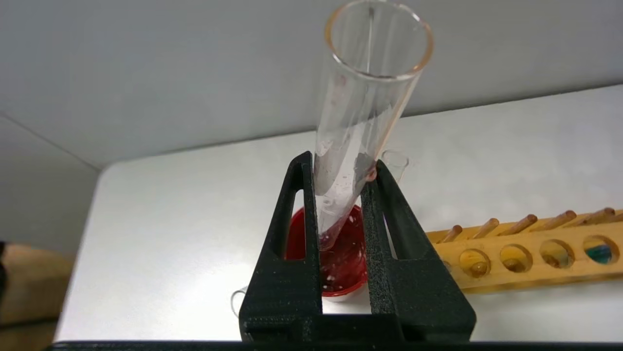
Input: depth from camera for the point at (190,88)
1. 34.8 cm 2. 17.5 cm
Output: 1
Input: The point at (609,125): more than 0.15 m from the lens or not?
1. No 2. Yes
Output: 2
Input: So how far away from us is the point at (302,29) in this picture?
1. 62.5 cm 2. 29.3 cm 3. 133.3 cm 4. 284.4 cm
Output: 2
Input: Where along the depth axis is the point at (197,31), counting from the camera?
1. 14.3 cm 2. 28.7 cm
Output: 2
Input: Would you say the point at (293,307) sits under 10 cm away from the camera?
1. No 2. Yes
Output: 2
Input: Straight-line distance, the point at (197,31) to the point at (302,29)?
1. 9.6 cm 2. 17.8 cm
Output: 1
